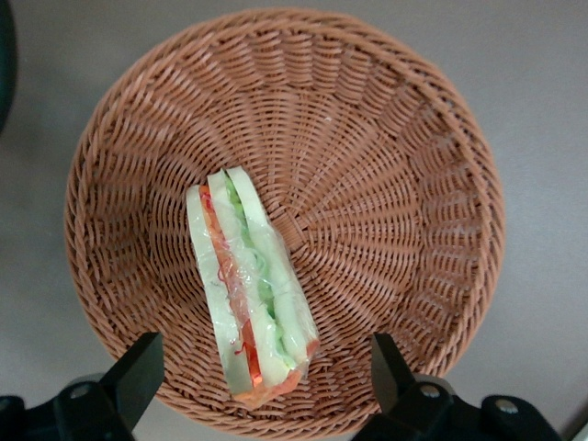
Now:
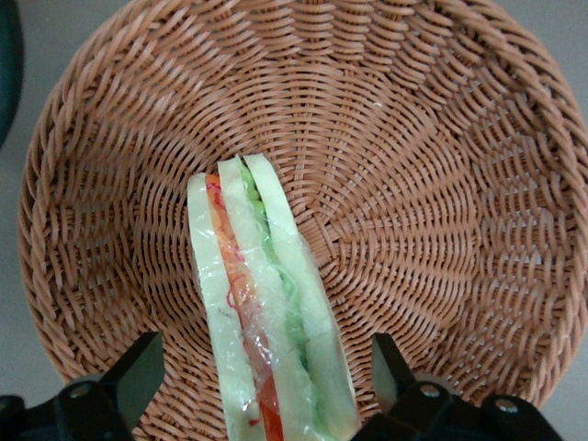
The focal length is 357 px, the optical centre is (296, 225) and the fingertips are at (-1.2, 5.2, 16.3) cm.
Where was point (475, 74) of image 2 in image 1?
[395, 92]
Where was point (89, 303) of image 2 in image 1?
[120, 291]
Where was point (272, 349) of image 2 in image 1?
[248, 306]
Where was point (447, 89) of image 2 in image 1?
[379, 103]
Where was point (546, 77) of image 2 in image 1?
[443, 93]
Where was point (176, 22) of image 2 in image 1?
[166, 76]
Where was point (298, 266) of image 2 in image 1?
[266, 248]
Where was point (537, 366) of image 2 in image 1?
[462, 312]
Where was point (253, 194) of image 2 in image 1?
[234, 198]
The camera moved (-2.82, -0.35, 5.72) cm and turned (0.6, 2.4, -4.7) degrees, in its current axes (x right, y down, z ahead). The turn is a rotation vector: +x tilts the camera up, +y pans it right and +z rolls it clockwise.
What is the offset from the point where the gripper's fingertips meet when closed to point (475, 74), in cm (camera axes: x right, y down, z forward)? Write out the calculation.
In image 1: (395, 92)
Lens distortion: small
Without the rotation = (395, 92) rotated by (-0.6, -2.4, 4.7) degrees = (389, 106)
Shift in x = 389 - 475 = -86 px
Pixels from centre = 389 - 296 = 93 px
Depth = (focal length * move right - pixels from centre * move ahead) / shift = (357 * (-2.82) - 93 * 5.72) / (-86) = (-1006.74 - 531.96) / (-86) = -1538.7 / (-86) = 17.9 cm
Right of the camera = (x - centre x) * depth / focal length = (475 - 296) * 17.9 / 357 = 9.0 cm
Down from the camera = (y - centre y) * depth / focal length = (74 - 225) * 17.9 / 357 = -7.6 cm
From the fingertips = (right, down, depth) - fingertips = (9.0, -7.6, 17.9) - (-1.2, 5.2, 16.3) = (10.2, -12.8, 1.6) cm
Between the fingers? no
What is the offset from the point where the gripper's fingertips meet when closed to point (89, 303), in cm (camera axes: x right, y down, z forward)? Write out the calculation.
In image 1: (120, 291)
Lens distortion: small
Without the rotation = (120, 291) rotated by (-0.6, -2.4, 4.7) degrees = (96, 281)
Shift in y = 281 - 303 = -22 px
Pixels from centre = 281 - 225 = 56 px
Depth = (focal length * move down - pixels from centre * move ahead) / shift = (357 * (-0.35) - 56 * 5.72) / (-22) = (-124.95 - 320.32) / (-22) = -445.27 / (-22) = 20.2 cm
Right of the camera = (x - centre x) * depth / focal length = (89 - 296) * 20.2 / 357 = -11.7 cm
Down from the camera = (y - centre y) * depth / focal length = (303 - 225) * 20.2 / 357 = 4.4 cm
From the fingertips = (right, down, depth) - fingertips = (-11.7, 4.4, 20.2) - (-1.2, 5.2, 16.3) = (-10.5, -0.8, 3.9) cm
Between the fingers? no
